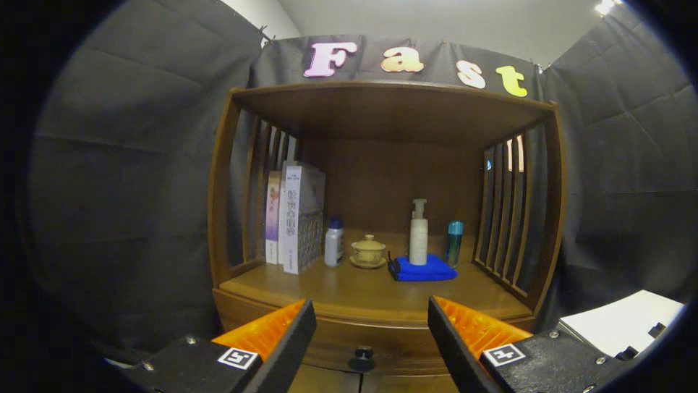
Q1. Is pixel column 414, row 52 at a shallower depth than the closed drawer at column 369, row 344?
A1. no

Q2. How far into the scene is the folded cloth at column 427, row 268, counting from the camera? Reply in plain English.
A2. The distance between the camera and the folded cloth at column 427, row 268 comes out to 47cm.

Q3. Distance of the countertop at column 362, row 296 from the lens? Reply in plain English.
A3. The distance from the camera to the countertop at column 362, row 296 is 37cm.

Q4. Distance of pixel column 341, row 35 from the lens? Reply in plain English.
A4. The scene depth at pixel column 341, row 35 is 117cm.

